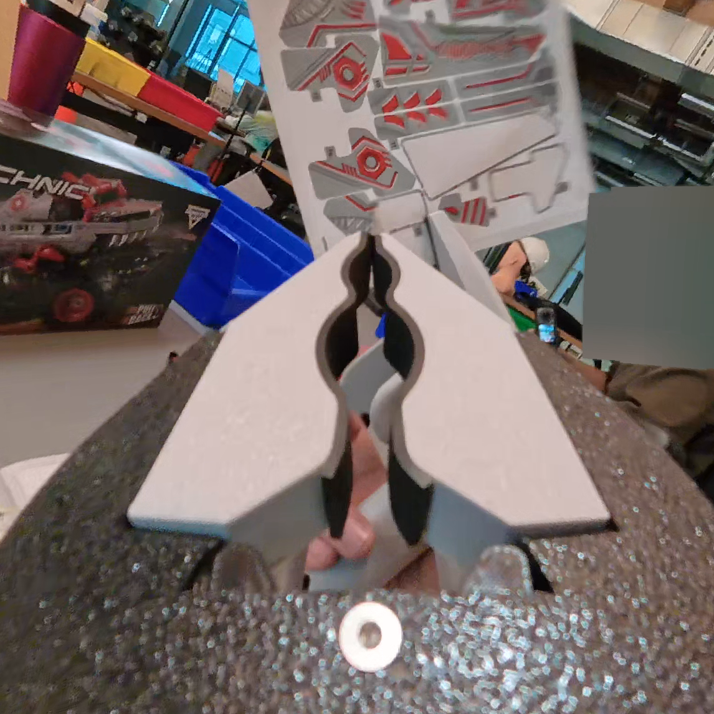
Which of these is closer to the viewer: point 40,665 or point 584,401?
point 40,665
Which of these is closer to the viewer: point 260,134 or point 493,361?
point 493,361
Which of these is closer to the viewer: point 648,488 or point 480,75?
point 648,488
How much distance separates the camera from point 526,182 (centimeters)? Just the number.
16.7
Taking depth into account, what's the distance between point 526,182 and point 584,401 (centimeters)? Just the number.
11.1
